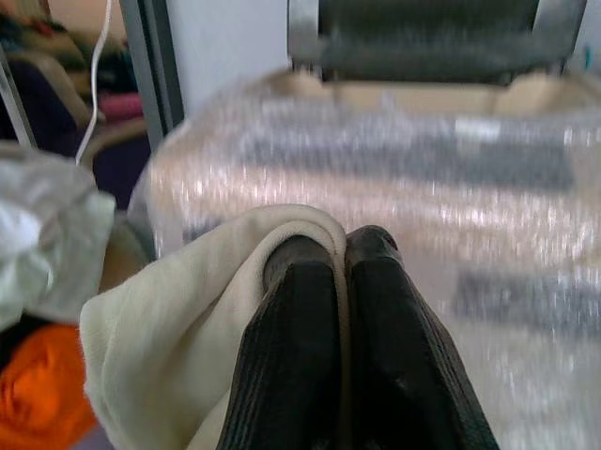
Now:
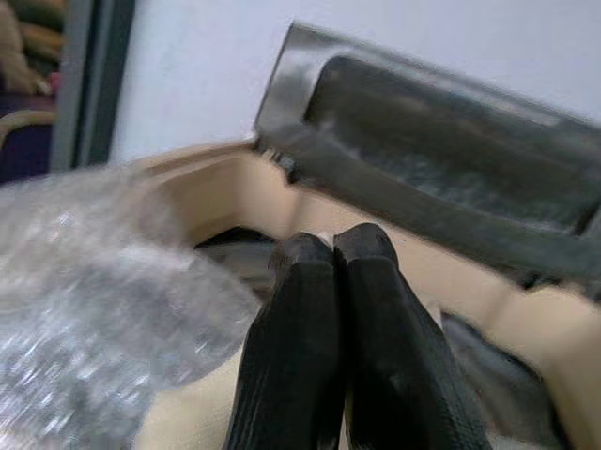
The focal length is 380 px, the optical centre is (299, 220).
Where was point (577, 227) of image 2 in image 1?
[529, 29]
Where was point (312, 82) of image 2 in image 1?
[315, 6]
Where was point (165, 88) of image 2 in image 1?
[212, 60]
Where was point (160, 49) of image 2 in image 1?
[198, 33]
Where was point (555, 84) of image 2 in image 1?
out of view
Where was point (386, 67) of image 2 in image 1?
out of view
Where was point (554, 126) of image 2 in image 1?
out of view
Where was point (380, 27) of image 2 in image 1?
out of view
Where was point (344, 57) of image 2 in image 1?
out of view
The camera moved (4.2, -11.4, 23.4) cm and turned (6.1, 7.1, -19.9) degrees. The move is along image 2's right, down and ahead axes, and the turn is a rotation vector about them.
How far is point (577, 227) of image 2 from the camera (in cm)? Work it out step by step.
Match in image 1: (529, 29)
Lens distortion: small
Without the rotation = (529, 29) rotated by (-6.1, -7.1, 19.9) degrees = (502, 159)
Disparity in x = 502 - 577 = -75 px
Pixels from centre = 502 - 299 = 203 px
Depth = (focal length * move right - pixels from centre * move ahead) / disparity = (380 * 4.2 - 203 * 23.4) / (-75) = (1596 - 4750.2) / (-75) = -3154.2 / (-75) = 42.1 cm
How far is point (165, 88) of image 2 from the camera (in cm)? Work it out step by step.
Match in image 1: (212, 60)
Lens distortion: small
Without the rotation = (212, 60) rotated by (-6.1, -7.1, 19.9) degrees = (219, 74)
Disparity in x = 219 - 165 = 54 px
Pixels from centre = 219 - 299 = -80 px
Depth = (focal length * move right - pixels from centre * move ahead) / disparity = (380 * 4.2 - (-80) * 23.4) / 54 = (1596 - (-1872)) / 54 = 3468 / 54 = 64.2 cm
